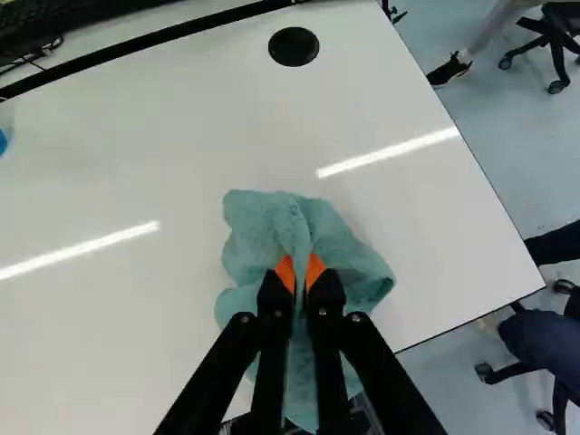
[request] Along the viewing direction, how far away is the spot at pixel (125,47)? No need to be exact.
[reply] Roughly 379 mm
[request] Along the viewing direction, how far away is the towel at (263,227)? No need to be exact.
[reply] Roughly 181 mm
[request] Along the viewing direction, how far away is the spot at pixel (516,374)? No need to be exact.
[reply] Roughly 832 mm
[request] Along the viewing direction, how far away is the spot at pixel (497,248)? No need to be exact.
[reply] Roughly 294 mm
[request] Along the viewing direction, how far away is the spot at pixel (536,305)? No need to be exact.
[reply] Roughly 1006 mm
